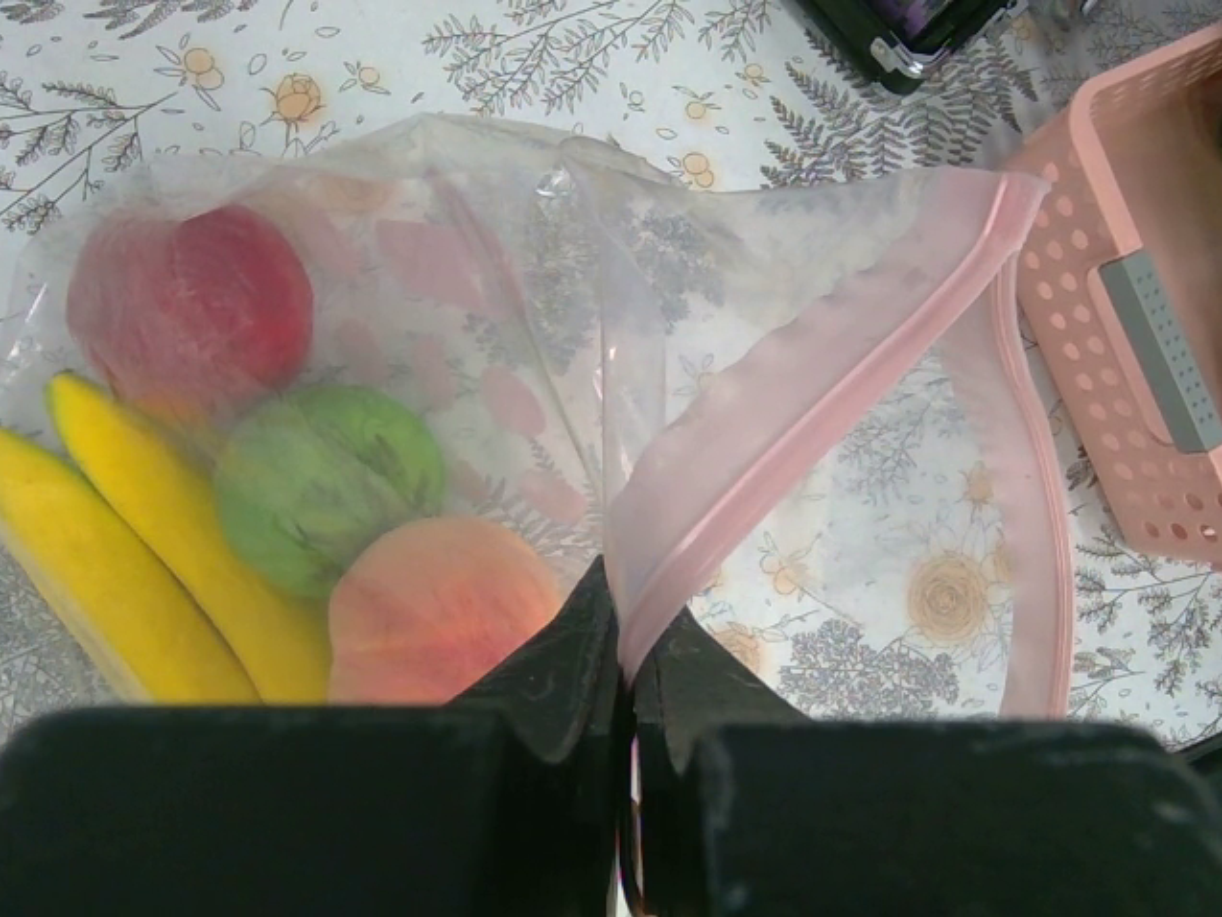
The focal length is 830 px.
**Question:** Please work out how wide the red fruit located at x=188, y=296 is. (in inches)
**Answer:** 3.1 in

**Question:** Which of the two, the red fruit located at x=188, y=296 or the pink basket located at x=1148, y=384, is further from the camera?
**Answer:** the pink basket

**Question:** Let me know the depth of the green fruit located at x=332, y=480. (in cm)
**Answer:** 25.8 cm

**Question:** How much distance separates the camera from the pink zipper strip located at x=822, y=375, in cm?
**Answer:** 11.0 cm

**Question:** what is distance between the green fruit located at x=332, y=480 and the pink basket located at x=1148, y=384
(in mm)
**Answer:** 306 mm

